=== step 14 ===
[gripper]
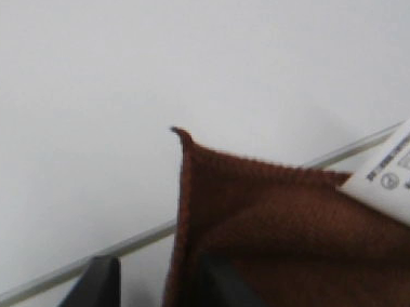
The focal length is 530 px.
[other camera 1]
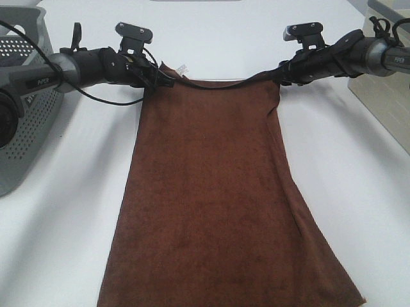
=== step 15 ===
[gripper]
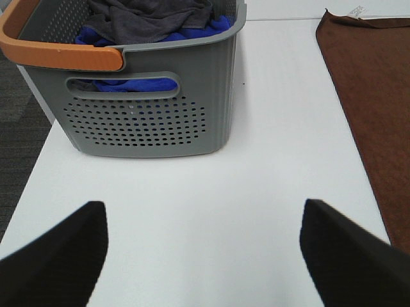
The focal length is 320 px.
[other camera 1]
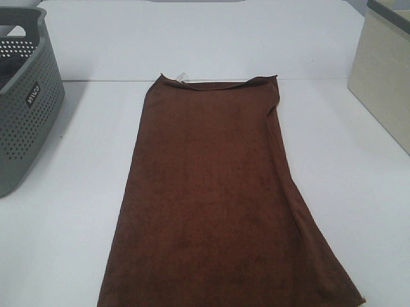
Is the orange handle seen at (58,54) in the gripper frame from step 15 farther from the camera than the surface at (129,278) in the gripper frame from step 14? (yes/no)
yes
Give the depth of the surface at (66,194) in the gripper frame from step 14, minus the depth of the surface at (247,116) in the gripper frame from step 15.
-31.4 cm
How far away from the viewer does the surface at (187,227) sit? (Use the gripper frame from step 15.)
38.3 cm
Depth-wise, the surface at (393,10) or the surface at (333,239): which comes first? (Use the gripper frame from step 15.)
the surface at (333,239)
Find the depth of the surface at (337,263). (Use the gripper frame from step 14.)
15.1 cm
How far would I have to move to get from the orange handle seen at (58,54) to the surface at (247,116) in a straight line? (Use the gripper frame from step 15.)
28.9 cm
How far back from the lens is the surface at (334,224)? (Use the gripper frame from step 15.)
9.6 cm
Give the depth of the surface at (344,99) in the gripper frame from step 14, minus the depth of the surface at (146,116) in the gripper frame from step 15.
-16.7 cm
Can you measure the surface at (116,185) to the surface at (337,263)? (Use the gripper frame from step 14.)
7.9 cm
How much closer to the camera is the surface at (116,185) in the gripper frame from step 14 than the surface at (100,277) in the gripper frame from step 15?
16.2 cm
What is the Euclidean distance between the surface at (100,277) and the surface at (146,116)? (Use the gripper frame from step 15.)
18.7 cm
